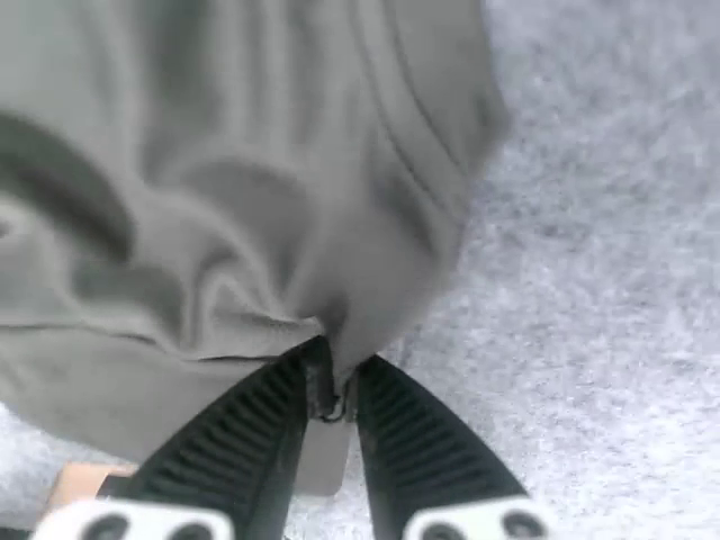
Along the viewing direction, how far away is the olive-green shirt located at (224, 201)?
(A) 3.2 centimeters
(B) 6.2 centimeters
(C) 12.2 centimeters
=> (C)
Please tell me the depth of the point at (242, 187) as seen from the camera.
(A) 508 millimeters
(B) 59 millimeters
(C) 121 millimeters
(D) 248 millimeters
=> (C)
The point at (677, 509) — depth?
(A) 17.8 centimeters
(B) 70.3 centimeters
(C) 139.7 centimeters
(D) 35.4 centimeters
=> (A)
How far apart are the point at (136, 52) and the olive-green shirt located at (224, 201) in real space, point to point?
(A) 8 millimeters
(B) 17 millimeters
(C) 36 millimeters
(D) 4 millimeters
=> (C)
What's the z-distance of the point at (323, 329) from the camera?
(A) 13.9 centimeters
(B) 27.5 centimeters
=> (A)
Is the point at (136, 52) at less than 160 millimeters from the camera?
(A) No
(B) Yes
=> (B)
